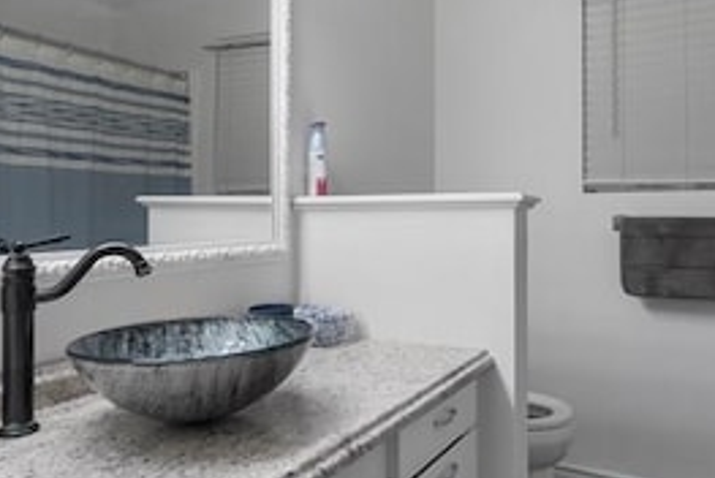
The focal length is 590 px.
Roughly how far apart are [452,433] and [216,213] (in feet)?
2.49

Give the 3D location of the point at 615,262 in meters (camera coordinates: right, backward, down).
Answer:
(0.98, -2.06, 0.08)

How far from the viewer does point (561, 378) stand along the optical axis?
219cm

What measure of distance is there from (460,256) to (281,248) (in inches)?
19.5

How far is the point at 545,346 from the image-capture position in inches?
87.7

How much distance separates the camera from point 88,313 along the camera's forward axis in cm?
121

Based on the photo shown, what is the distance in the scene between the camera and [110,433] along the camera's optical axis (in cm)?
95

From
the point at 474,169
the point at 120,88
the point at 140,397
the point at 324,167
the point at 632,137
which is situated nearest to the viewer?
the point at 140,397

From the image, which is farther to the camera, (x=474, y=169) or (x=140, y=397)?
(x=474, y=169)

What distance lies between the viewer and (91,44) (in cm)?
126

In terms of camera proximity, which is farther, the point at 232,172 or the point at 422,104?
the point at 422,104

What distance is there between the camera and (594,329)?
2121 mm

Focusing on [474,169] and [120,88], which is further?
[474,169]

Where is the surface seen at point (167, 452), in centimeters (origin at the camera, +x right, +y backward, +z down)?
(-24, -87, 29)

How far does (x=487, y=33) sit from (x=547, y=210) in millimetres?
762

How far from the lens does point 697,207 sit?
6.18ft

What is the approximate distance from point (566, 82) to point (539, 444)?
1.30m

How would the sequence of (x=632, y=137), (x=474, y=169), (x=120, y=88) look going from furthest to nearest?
(x=474, y=169), (x=632, y=137), (x=120, y=88)

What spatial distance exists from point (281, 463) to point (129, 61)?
36.7 inches

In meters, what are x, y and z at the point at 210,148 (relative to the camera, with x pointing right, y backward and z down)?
(-0.32, -1.48, -0.23)

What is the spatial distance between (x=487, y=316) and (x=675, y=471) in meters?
1.20

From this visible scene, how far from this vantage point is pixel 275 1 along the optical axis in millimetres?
1589

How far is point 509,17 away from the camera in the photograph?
224 cm
